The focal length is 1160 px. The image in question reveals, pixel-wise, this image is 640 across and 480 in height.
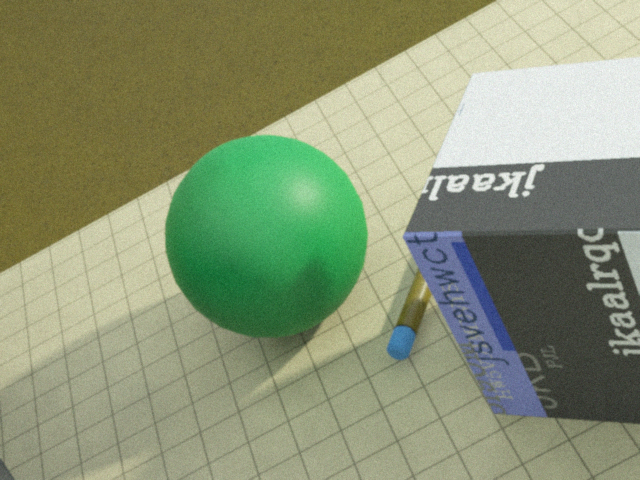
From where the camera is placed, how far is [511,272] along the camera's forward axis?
11.26 inches

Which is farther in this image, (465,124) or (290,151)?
(290,151)

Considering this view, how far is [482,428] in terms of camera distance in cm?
33.7

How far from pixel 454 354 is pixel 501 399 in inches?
1.33

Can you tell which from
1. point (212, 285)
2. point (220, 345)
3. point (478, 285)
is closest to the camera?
point (478, 285)

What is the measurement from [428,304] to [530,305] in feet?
0.295

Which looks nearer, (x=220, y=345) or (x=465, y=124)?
(x=465, y=124)

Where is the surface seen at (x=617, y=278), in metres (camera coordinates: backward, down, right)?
(-0.273, 0.009, 0.070)

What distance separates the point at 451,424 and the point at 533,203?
90 millimetres

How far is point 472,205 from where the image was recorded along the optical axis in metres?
0.287

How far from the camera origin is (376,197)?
0.432 meters

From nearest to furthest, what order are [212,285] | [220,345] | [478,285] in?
[478,285] → [212,285] → [220,345]

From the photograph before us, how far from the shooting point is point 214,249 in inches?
14.00

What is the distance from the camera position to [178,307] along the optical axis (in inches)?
17.10

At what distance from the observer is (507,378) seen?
0.321 m

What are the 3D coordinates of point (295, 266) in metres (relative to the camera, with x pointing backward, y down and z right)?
(-0.355, 0.008, -0.008)

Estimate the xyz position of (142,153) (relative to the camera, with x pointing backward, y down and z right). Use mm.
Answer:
(-2109, -158, -323)

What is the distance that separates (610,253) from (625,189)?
0.015m

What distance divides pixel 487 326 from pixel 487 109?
0.191ft

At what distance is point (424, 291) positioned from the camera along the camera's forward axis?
37.7 cm

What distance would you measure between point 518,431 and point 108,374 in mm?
163

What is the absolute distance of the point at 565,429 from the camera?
32.4 centimetres

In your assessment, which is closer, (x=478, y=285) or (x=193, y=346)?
(x=478, y=285)
